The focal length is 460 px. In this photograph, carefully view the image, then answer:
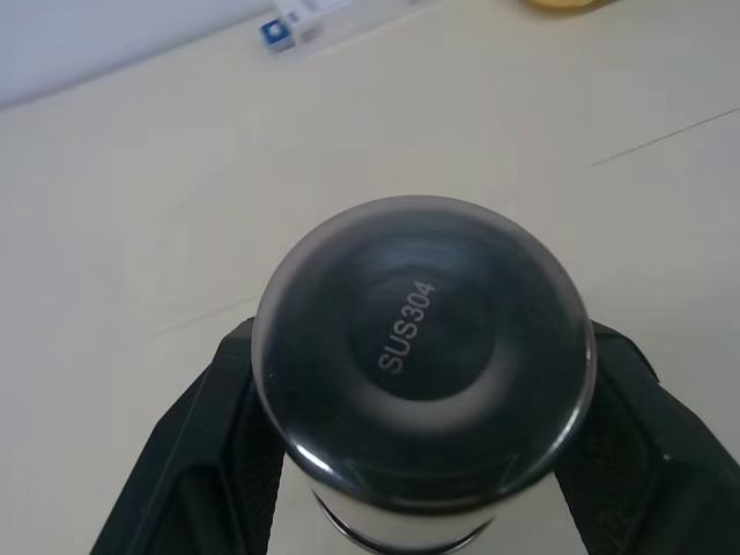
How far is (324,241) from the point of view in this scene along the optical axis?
72mm

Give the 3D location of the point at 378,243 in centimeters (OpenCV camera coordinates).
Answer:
(0.1, -0.5, 7.0)

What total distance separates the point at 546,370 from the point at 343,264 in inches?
1.27

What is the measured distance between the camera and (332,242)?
0.071 m

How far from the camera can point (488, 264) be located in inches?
2.68

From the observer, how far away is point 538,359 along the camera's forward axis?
6.3cm

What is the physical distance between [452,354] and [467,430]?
0.033ft

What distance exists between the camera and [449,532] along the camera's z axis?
71 millimetres

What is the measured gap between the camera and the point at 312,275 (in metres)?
0.069

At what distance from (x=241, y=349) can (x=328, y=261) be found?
2.1 centimetres

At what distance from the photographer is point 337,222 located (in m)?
0.074

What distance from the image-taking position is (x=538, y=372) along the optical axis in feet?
0.203

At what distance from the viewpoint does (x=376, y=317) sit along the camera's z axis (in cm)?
6.5

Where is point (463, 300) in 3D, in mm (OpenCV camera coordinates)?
(13, 3, 66)

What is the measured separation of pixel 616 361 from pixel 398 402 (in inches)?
1.34

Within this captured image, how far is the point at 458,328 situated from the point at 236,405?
33mm

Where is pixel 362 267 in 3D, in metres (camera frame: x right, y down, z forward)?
(-0.001, -0.002, 0.068)
